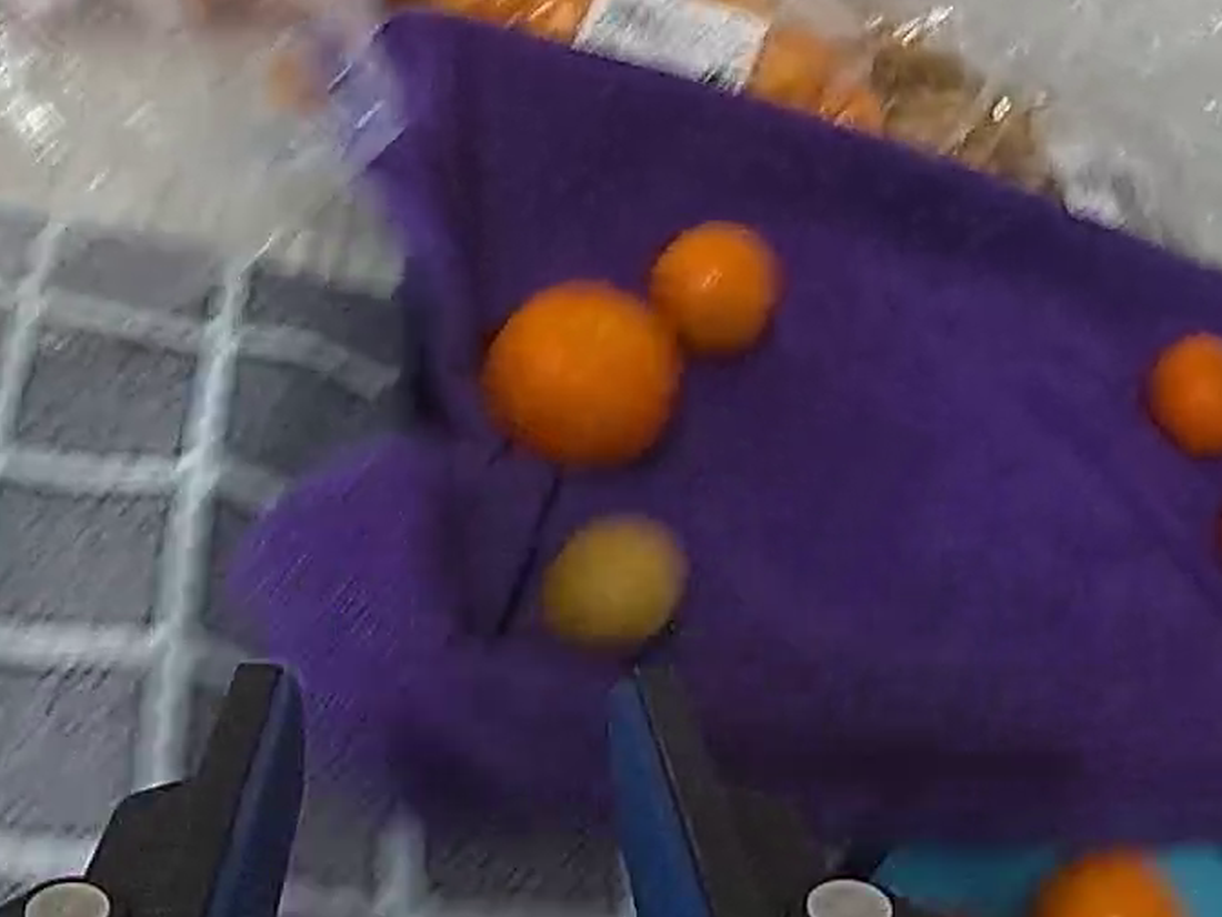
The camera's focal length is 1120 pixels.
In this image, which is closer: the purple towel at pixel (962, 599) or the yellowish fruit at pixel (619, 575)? For the purple towel at pixel (962, 599) versus the yellowish fruit at pixel (619, 575), closer to the camera is the yellowish fruit.
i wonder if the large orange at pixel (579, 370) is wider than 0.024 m Yes.
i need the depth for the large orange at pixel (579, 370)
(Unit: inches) The large orange at pixel (579, 370) lies at roughly 9 in from the camera.
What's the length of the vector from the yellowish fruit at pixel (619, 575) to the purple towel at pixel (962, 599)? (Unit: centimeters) distance from the yellowish fruit at pixel (619, 575) to the purple towel at pixel (962, 599) is roughly 10 cm
